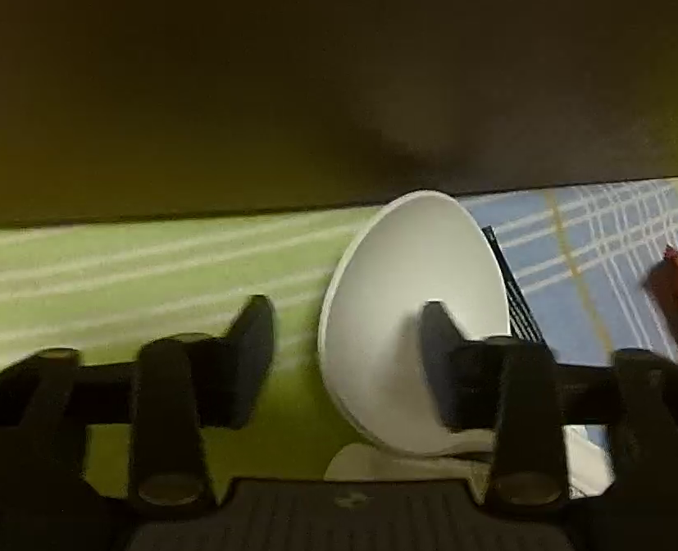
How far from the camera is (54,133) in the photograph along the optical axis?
0.109 meters

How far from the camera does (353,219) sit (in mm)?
192

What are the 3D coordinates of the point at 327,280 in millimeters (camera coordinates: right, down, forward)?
(-3, 1, 183)

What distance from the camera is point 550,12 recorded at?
0.099 metres

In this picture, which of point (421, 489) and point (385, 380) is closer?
point (421, 489)

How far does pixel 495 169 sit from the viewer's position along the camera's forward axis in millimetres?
182

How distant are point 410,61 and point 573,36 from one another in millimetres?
35

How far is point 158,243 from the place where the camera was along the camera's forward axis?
6.65 inches

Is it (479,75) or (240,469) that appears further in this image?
(240,469)

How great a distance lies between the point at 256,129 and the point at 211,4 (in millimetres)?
44

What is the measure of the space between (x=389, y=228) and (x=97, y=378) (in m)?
0.088

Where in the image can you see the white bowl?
(407, 324)

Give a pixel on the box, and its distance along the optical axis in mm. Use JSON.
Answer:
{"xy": [280, 70], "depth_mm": 103}

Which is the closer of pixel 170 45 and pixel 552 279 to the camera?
pixel 170 45

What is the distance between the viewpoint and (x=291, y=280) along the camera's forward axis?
17.9 cm

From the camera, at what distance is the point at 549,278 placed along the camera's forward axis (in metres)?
0.209

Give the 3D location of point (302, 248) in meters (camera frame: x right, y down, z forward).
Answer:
(-0.011, -0.008, 0.184)

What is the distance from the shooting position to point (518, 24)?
0.332ft

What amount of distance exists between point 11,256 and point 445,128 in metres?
0.122
